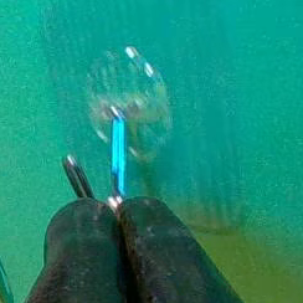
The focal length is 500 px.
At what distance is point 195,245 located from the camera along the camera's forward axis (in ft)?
0.287

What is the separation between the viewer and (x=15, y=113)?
15.1cm

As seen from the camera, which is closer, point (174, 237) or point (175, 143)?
point (174, 237)

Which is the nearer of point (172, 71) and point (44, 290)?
point (44, 290)

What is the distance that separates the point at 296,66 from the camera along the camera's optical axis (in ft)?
0.292

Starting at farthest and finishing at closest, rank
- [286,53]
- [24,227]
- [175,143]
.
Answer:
[24,227]
[175,143]
[286,53]

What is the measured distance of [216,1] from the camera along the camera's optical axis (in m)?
0.095

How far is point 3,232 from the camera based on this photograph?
0.185m

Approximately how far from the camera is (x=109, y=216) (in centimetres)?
9.5

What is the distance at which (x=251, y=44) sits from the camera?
0.305 ft

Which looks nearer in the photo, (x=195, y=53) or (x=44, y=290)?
(x=44, y=290)

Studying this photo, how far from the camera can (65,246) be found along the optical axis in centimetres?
7.7

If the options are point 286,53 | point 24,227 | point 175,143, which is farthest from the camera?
point 24,227

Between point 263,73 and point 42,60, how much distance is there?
0.064 meters

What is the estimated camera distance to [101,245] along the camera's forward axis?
3.11 inches

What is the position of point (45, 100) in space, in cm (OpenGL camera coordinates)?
(-2.9, 1.4, -13.8)

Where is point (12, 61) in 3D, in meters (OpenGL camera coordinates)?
(-0.040, 0.026, -0.143)

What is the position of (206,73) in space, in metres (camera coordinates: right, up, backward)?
(0.010, 0.015, -0.101)

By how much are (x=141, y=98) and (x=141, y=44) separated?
1.2cm

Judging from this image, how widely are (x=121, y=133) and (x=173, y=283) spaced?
0.181 ft

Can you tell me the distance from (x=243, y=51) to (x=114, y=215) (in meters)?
0.039

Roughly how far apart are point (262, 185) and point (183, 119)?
0.021 meters

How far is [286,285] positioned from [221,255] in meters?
0.015
